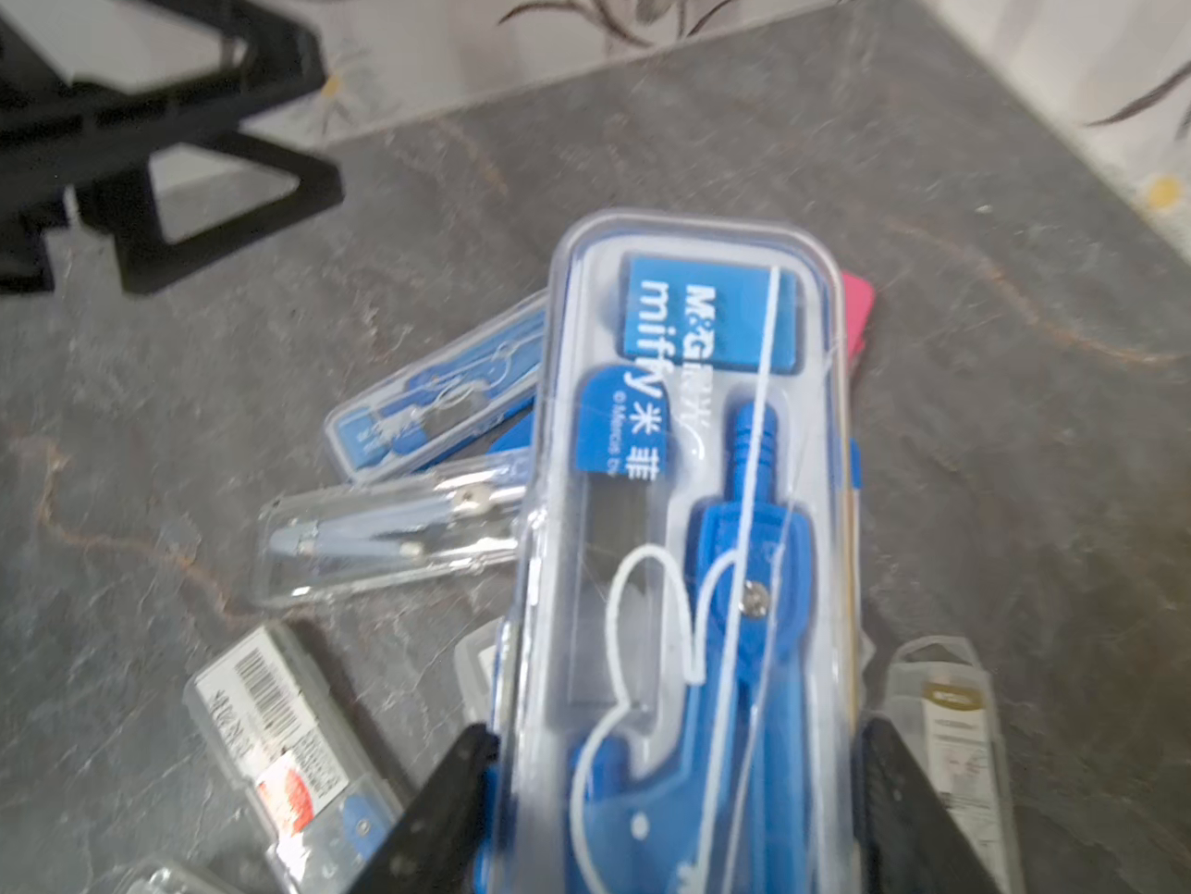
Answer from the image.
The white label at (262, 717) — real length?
It comes to about 7.5 cm.

